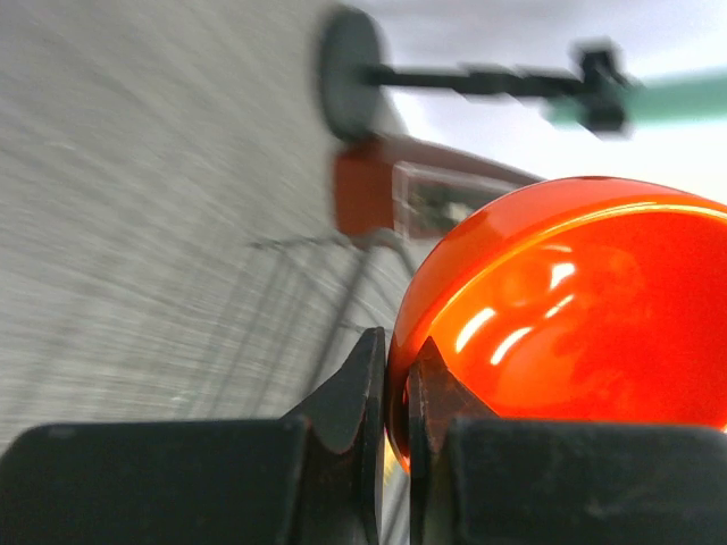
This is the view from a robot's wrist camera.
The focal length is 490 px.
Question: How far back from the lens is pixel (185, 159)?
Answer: From where the picture was taken, pixel (185, 159) is about 30.1 cm away.

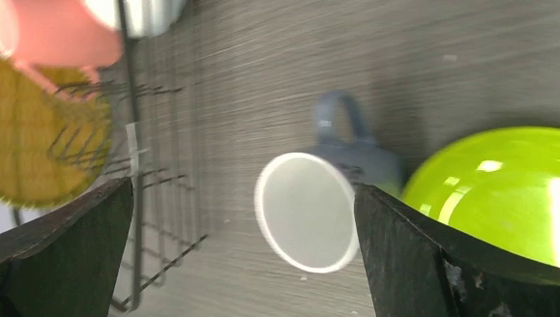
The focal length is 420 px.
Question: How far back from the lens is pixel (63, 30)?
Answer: From where the picture was taken, pixel (63, 30) is about 36.5 cm away.

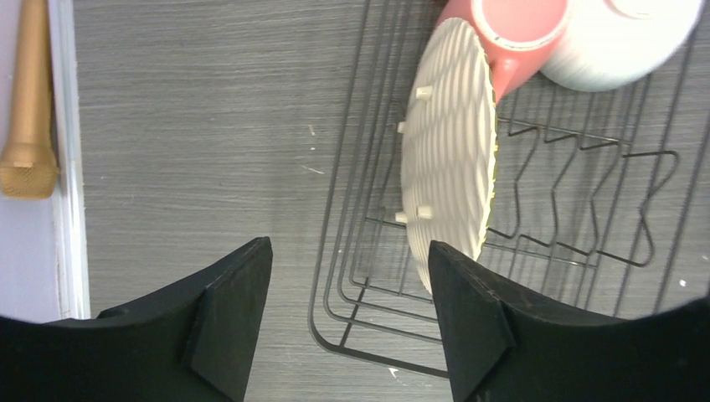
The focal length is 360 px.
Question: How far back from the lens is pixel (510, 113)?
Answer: From where the picture was taken, pixel (510, 113) is about 32.9 cm away.

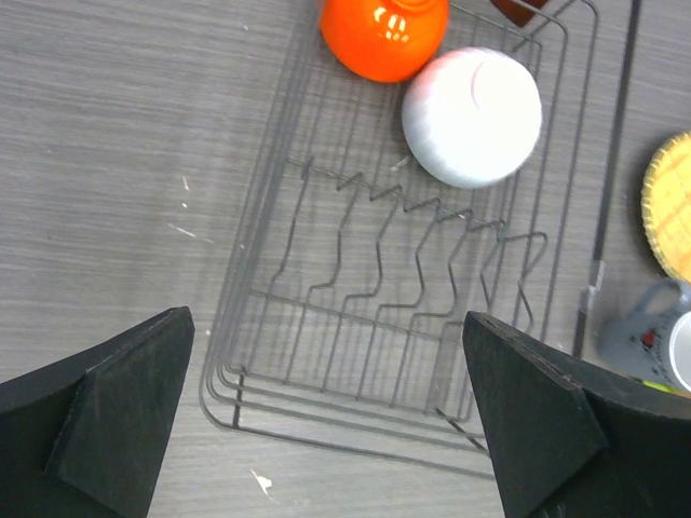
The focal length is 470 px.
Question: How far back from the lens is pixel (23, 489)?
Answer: From where the picture was taken, pixel (23, 489) is about 6.7 cm away.

